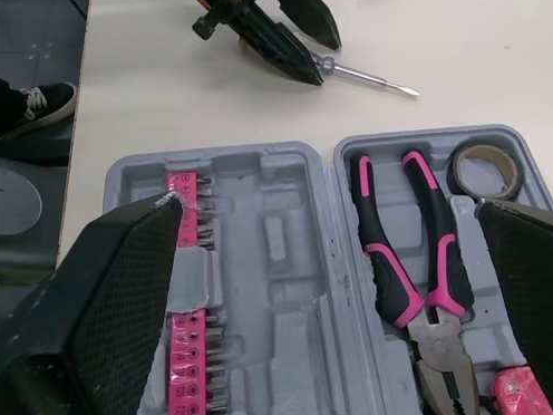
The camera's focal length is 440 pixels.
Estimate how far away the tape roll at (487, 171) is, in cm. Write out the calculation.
True span ≈ 4.6 cm
Edge pixels: (449, 170), (522, 173)
Span in pixels = √((522 − 449)² + (173 − 170)²) = 73 px
Depth = focal length × true span / span in pixels = 440 × 4.6 / 73 = 27.7 cm
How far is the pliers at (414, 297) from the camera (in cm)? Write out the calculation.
True span ≈ 5.0 cm
Edge pixels: (376, 307), (469, 285)
Span in pixels = √((469 − 376)² + (307 − 285)²) = 96 px
Depth = focal length × true span / span in pixels = 440 × 5.0 / 96 = 22.9 cm
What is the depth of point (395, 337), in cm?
21.7
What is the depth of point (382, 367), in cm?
20.5
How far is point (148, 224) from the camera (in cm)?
8.2
